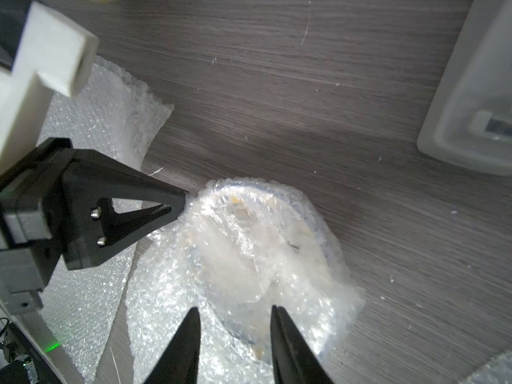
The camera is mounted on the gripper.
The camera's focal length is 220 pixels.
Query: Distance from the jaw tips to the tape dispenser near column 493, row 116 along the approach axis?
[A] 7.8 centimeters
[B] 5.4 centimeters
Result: [B]
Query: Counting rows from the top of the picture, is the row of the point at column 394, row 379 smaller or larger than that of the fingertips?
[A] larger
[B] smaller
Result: [A]
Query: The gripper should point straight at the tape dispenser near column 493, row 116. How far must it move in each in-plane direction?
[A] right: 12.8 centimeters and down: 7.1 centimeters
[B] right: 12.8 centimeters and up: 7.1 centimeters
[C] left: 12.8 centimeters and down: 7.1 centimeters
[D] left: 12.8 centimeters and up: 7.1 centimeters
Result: [B]
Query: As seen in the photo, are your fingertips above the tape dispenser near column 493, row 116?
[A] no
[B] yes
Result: [A]
